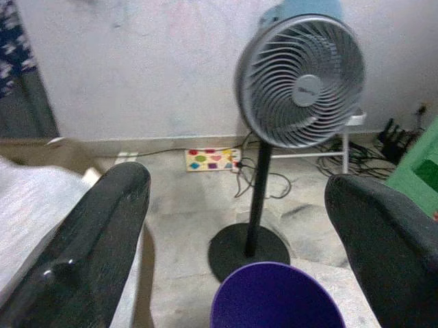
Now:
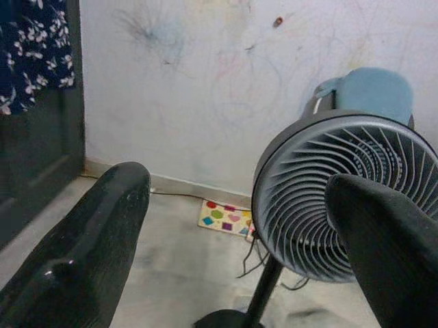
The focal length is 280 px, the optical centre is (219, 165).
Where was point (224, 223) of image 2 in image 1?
[209, 164]
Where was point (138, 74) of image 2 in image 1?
[91, 43]
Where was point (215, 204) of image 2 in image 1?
[196, 151]
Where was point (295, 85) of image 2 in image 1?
[240, 22]
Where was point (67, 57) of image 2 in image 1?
[21, 37]
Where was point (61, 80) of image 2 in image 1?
[23, 63]
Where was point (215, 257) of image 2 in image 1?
[210, 191]
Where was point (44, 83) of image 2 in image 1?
[9, 68]
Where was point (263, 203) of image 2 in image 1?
[247, 99]
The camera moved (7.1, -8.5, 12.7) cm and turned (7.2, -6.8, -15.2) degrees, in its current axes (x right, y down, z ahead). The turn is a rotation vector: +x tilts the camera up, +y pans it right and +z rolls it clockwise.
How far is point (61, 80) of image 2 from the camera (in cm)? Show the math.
In image 1: (23, 63)
Lens distortion: small
Without the rotation = (23, 63) rotated by (-7.2, 6.8, 15.2) degrees = (101, 68)
Disparity in x = 101 - 61 = 40 px
Pixels from centre = 101 - 219 = -118 px
Depth = (focal length * move right - pixels from centre * move ahead) / disparity = (280 * 7.1 - (-118) * 12.7) / 40 = (1988 - (-1498.6)) / 40 = 3486.6 / 40 = 87.2 cm
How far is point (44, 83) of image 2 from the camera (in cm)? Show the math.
In image 1: (9, 68)
Lens distortion: small
Without the rotation = (9, 68) rotated by (-7.2, 6.8, 15.2) degrees = (88, 70)
Disparity in x = 88 - 44 = 44 px
Pixels from centre = 88 - 219 = -131 px
Depth = (focal length * move right - pixels from centre * move ahead) / disparity = (280 * 7.1 - (-131) * 12.7) / 44 = (1988 - (-1663.7)) / 44 = 3651.7 / 44 = 83.0 cm
